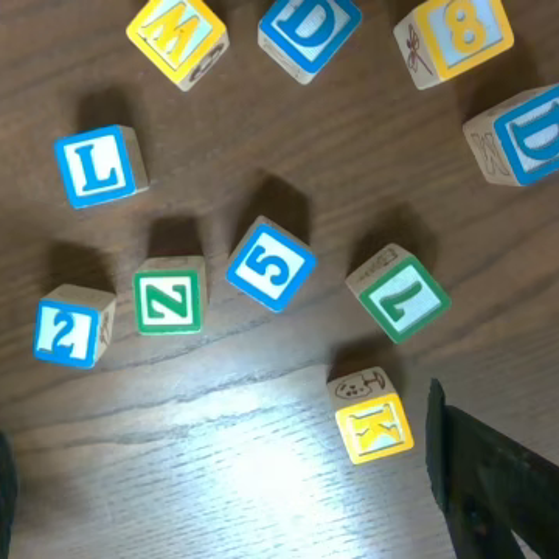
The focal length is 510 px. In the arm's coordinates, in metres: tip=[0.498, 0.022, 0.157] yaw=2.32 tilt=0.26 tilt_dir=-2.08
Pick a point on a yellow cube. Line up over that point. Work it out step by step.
Yellow cube: pixel (365, 402)
Going straight down, the gripper lands at: (236, 288)
Error right in the picture ≈ 0.060 m
Error up in the picture ≈ -0.047 m
Picture right, in the arm's axes = (cos(yaw), sin(yaw)) = (cos(2.32), sin(2.32)) = (-0.681, 0.732)
Picture up, in the arm's axes = (-sin(yaw), cos(yaw)) = (-0.732, -0.681)
Move = error right × picture right + error up × picture up = 0.060 × (-0.681, 0.732) + (-0.047) × (-0.732, -0.681) = (-0.006, 0.076) m
New position = tip + move = (0.498, 0.022) + (-0.006, 0.076) = (0.492, 0.098) m
Length of the move = √((-0.006)² + 0.076²) = 0.076 m
Already lined up (within 0.02 m)? 0.076 ≥ 0.02, so no
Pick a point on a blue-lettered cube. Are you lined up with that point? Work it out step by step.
Blue-lettered cube: pixel (272, 263)
Going straight down, the gripper lands at: (236, 288)
Error right in the picture ≈ 0.017 m
Error up in the picture ≈ 0.018 m
Picture right, in the arm's axes = (cos(yaw), sin(yaw)) = (cos(2.32), sin(2.32)) = (-0.681, 0.732)
Picture up, in the arm's axes = (-sin(yaw), cos(yaw)) = (-0.732, -0.681)
Move = error right × picture right + error up × picture up = 0.017 × (-0.681, 0.732) + 0.018 × (-0.732, -0.681) = (-0.025, 0.000) m
New position = tip + move = (0.498, 0.022) + (-0.025, 0.000) = (0.473, 0.022) m
Length of the move = √((-0.025)² + 0.000²) = 0.025 m
Lined up (within 0.02 m)? 0.025 ≥ 0.02, so no
